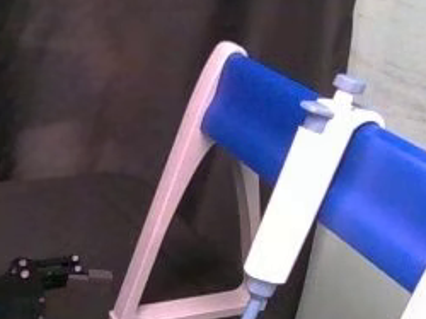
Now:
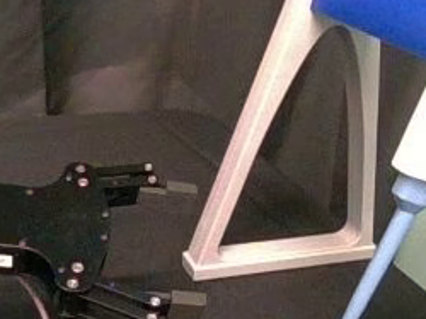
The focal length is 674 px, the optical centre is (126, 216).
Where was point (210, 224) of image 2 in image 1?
[129, 290]
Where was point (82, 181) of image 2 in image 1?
[24, 273]
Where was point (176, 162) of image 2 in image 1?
[109, 225]
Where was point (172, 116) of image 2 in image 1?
[106, 180]
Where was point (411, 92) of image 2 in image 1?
hidden
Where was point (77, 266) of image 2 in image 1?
out of view
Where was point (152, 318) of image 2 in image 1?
out of view
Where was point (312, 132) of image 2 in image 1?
[227, 189]
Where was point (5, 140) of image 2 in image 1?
out of view
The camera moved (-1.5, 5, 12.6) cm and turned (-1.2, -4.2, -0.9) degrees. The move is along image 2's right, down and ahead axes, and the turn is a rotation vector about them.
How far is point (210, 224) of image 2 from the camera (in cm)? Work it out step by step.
Same point in image 1: (129, 290)
Lens distortion: small
With the camera's turn undone = (129, 290) rotated by (1.2, 4.2, 0.9) degrees = (177, 276)
Disparity in y = 276 − 224 = 52 px
Pixels from centre = 276 − 216 = 60 px
Depth = (focal length × move down − pixels from centre × move ahead) ÷ disparity = (674 × 5 − 60 × 12.6) ÷ 52 = (3370 − 756) ÷ 52 = 2614 ÷ 52 = 50.3 cm
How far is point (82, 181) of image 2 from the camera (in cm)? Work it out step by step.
Same point in image 1: (24, 273)
Lens distortion: small
With the camera's turn undone = (24, 273) rotated by (1.2, 4.2, 0.9) degrees = (73, 257)
Disparity in y = 257 − 181 = 76 px
Pixels from centre = 257 − 216 = 41 px
Depth = (focal length × move down − pixels from centre × move ahead) ÷ disparity = (674 × 5 − 41 × 12.6) ÷ 76 = (3370 − 516.6) ÷ 76 = 2853.4 ÷ 76 = 37.5 cm
